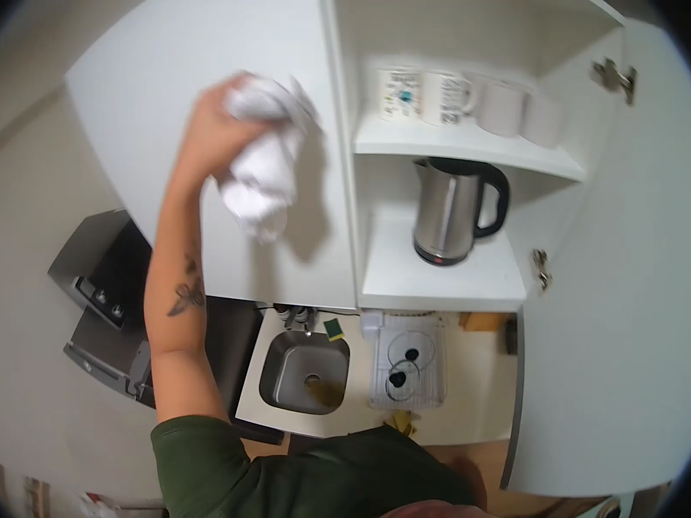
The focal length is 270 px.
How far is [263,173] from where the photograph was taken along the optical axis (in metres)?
0.221

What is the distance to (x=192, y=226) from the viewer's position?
0.226 m

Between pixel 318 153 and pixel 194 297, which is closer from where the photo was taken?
pixel 194 297

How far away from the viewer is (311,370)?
4.099 ft

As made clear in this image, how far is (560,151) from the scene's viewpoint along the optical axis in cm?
36.0

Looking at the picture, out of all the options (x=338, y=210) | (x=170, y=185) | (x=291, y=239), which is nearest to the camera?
(x=170, y=185)

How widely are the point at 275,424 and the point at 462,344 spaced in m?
0.872

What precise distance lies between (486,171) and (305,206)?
1.202 feet

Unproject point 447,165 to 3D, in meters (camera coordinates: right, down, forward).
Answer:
(0.208, -0.189, 0.488)

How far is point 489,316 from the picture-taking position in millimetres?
1031

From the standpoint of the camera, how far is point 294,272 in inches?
21.11

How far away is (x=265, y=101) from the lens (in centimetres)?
19.1

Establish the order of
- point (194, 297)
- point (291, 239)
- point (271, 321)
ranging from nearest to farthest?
point (194, 297) < point (291, 239) < point (271, 321)

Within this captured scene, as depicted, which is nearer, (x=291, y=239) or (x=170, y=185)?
(x=170, y=185)

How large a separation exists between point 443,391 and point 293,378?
72.6 cm

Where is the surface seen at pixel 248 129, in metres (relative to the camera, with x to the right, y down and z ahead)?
(-0.081, -0.111, 0.196)

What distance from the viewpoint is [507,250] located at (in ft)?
1.996

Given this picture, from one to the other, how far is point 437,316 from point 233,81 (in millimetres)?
1112

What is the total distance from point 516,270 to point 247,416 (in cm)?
112.8

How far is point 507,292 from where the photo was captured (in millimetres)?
588

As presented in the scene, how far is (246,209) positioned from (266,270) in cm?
33.5

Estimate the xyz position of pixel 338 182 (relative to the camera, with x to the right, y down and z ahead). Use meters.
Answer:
(-0.009, -0.110, 0.370)
